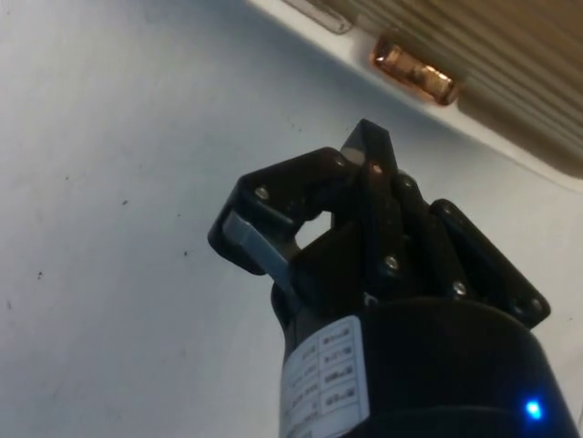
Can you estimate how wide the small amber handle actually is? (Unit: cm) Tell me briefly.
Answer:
The small amber handle is roughly 1.2 centimeters across.
